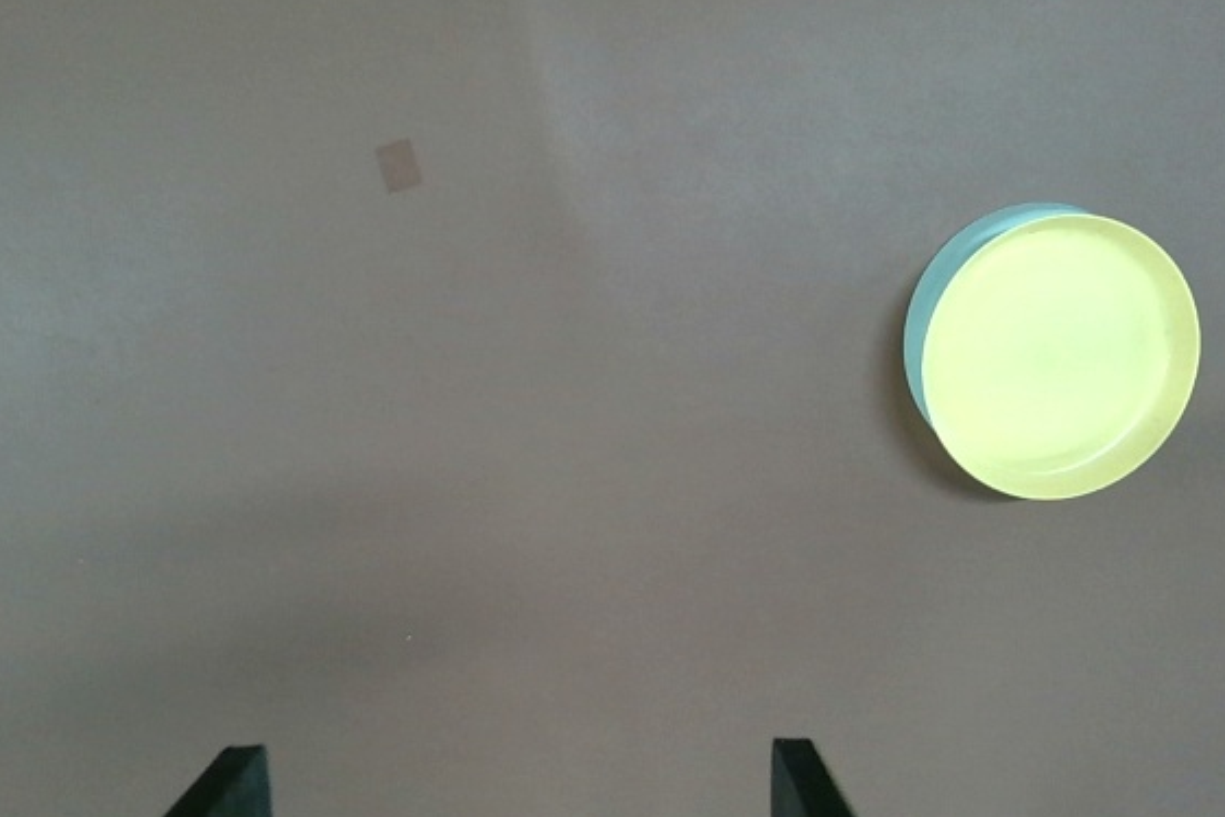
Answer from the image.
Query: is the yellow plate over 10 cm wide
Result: Yes.
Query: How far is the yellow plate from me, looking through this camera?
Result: 57.4 cm.
